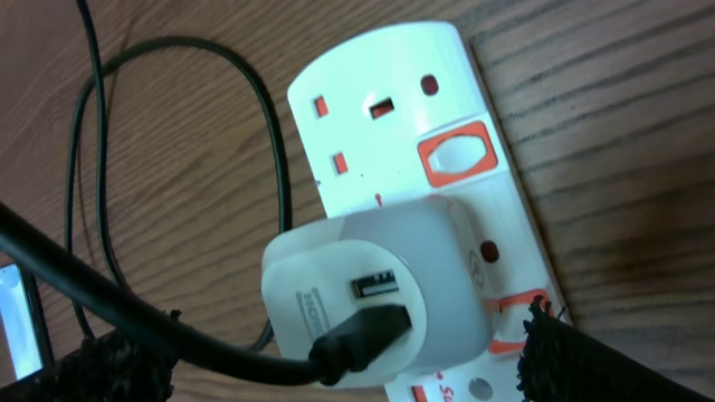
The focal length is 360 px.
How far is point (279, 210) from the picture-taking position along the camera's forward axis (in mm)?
177

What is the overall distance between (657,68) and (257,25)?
15.9cm

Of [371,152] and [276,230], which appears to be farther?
[276,230]

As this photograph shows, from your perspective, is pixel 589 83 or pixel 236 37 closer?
pixel 589 83

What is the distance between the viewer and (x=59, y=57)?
27.0 cm

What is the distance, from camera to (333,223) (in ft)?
0.337

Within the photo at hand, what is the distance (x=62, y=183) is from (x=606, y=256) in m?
0.363

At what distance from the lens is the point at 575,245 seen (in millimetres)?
120

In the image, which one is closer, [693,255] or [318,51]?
[693,255]

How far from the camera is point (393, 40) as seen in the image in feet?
0.381

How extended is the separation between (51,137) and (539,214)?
35.4 centimetres

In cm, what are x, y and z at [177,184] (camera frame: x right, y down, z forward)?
(-10.7, -0.9, 21.8)

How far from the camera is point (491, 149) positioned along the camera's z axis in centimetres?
11.1

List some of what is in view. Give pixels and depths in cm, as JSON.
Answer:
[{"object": "white adapter", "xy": [380, 280], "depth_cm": 9.0}]

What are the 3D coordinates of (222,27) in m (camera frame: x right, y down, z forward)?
(-0.068, -0.089, 0.186)

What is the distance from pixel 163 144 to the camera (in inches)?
8.67

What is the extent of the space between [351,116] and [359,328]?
75 millimetres

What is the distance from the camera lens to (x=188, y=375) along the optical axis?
0.234 m
